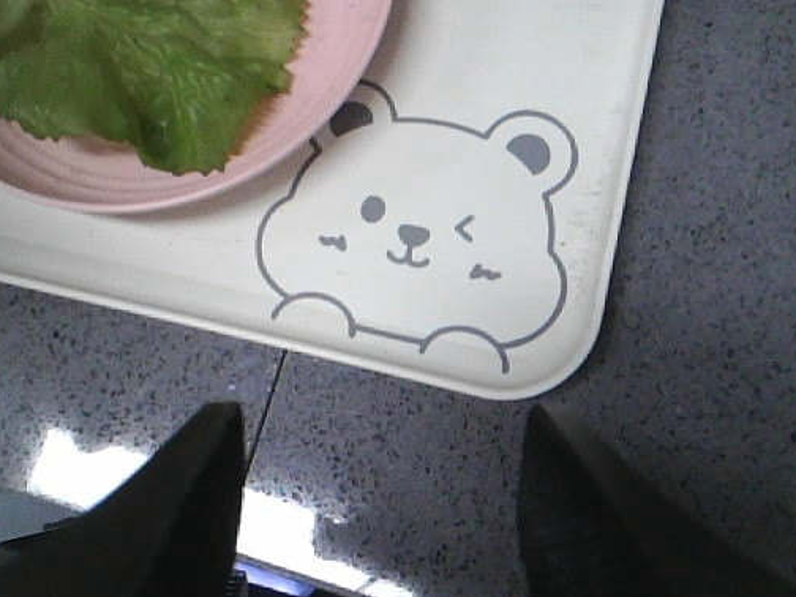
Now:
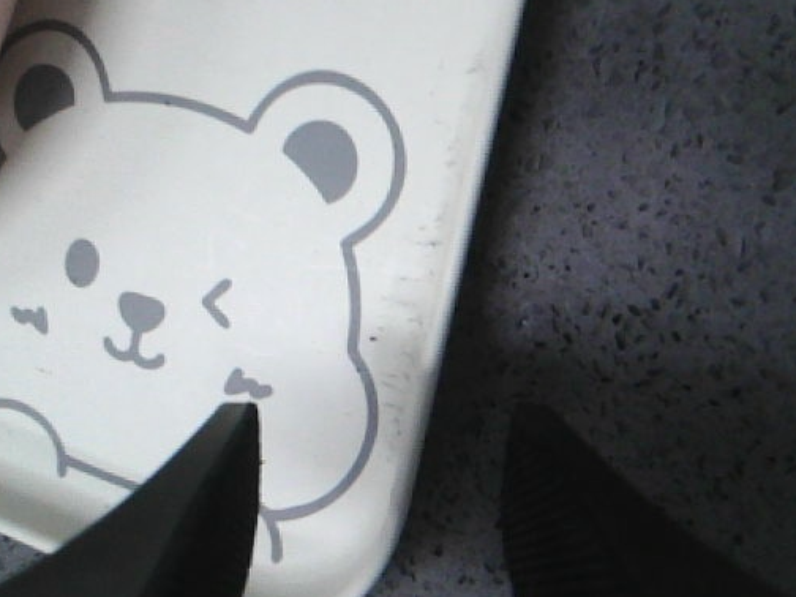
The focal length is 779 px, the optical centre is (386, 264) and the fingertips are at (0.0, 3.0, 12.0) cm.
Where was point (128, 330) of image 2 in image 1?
[404, 246]
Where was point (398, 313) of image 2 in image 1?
[578, 229]
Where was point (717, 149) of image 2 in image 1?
[733, 153]
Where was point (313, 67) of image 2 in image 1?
[523, 108]
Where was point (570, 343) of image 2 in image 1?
[669, 245]
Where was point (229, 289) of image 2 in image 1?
[473, 220]
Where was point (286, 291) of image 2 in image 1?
[509, 220]
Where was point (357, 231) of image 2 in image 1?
[551, 188]
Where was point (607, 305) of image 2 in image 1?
[687, 225]
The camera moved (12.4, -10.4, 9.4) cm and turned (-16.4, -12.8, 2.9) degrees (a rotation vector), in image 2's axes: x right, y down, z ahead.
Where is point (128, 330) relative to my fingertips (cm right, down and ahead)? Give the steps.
In image 1: (404, 246)
Lens distortion: small
Without the rotation = (404, 246) rotated by (16.4, 12.8, -2.9) degrees = (582, 4)
Disparity in x = 582 - 128 = 454 px
Pixels from centre = 582 - 386 = 196 px
Depth = (focal length * move right - pixels from centre * move ahead) / disparity = (779 * 12.4 - 196 * 9.4) / 454 = (9659.6 - 1842.4) / 454 = 7817.2 / 454 = 17.2 cm
Right of the camera = (x - centre x) * depth / focal length = (128 - 386) * 17.2 / 779 = -5.7 cm
Down from the camera = (y - centre y) * depth / focal length = (330 - 264) * 17.2 / 779 = 1.5 cm
From the fingertips = (right, down, depth) - fingertips = (-5.7, 1.5, 17.2) - (0.0, 3.0, 12.0) = (-5.7, -1.5, 5.2) cm
Is that point where the fingertips would close? no
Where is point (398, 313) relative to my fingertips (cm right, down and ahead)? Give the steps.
In image 1: (578, 229)
Lens distortion: small
Without the rotation = (578, 229) rotated by (16.4, 12.8, -2.9) degrees = (788, -35)
Disparity in x = 788 - 398 = 390 px
Pixels from centre = 788 - 386 = 402 px
Depth = (focal length * move right - pixels from centre * move ahead) / disparity = (779 * 12.4 - 402 * 9.4) / 390 = (9659.6 - 3778.8) / 390 = 5880.8 / 390 = 15.1 cm
Right of the camera = (x - centre x) * depth / focal length = (398 - 386) * 15.1 / 779 = 0.2 cm
Down from the camera = (y - centre y) * depth / focal length = (313 - 264) * 15.1 / 779 = 0.9 cm
From the fingertips = (right, down, depth) - fingertips = (0.2, 0.9, 15.1) - (0.0, 3.0, 12.0) = (0.2, -2.1, 3.1) cm
Is that point where the fingertips would close? no
